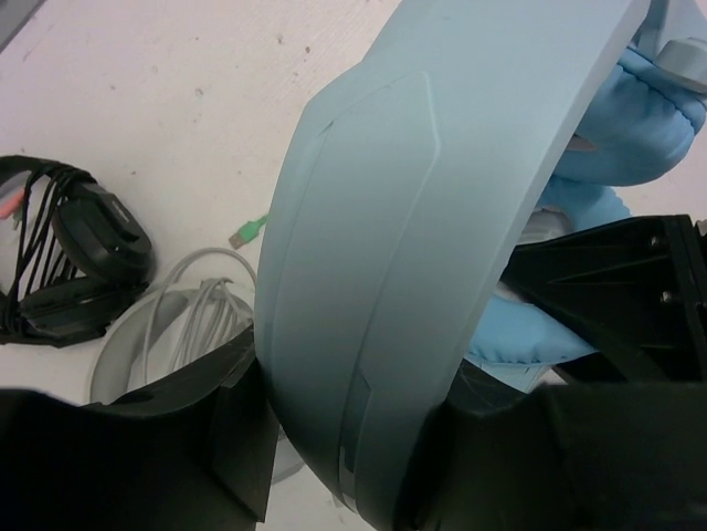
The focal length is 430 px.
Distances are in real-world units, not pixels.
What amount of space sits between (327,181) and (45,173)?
38.2cm

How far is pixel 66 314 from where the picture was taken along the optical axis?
0.35 m

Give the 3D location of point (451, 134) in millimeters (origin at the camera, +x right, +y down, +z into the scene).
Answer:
(16, -23, 72)

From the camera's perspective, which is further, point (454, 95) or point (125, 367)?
point (125, 367)

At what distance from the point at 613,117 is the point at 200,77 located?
36.5 centimetres

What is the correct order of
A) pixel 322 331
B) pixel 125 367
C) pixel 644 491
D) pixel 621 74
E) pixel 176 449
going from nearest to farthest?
pixel 644 491 < pixel 176 449 < pixel 322 331 < pixel 621 74 < pixel 125 367

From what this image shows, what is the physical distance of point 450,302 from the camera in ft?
0.24

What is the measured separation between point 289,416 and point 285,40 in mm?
383

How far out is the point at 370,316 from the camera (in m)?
0.08

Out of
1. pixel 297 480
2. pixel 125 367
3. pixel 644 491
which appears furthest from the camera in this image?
pixel 297 480

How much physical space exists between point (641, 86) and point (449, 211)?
11.2cm

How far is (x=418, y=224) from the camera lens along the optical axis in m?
0.07

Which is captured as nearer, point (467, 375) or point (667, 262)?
point (467, 375)

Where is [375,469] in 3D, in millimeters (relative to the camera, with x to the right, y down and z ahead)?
(4, 40, 87)

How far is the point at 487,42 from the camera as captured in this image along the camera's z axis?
7.6 cm

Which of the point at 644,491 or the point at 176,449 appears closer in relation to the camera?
the point at 644,491

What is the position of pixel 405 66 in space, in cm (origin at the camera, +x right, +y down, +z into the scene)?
(1.0, -4.0, 8.3)

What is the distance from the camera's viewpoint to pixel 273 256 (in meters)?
0.09

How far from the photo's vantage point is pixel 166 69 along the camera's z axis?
1.299ft

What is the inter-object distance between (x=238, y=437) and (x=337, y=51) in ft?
1.26

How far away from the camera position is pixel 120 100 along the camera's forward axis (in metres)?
0.40

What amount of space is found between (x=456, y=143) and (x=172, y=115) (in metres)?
0.40

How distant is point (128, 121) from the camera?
1.315 ft
